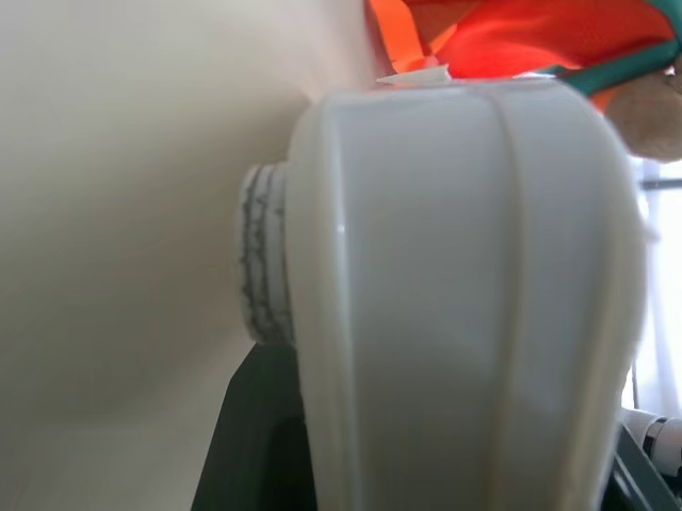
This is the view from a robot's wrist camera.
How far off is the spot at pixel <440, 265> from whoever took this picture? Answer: 0.05 m.
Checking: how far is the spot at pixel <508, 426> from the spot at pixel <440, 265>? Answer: 0.02 m.
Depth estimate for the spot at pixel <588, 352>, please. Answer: 0.05 m.
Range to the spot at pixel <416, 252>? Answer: 0.05 m.
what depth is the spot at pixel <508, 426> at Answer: 0.05 m.
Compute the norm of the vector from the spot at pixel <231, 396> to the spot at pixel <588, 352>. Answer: 0.05 m.
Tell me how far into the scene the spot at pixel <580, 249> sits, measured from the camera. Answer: 0.05 m.
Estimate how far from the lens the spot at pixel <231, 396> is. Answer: 0.07 m.
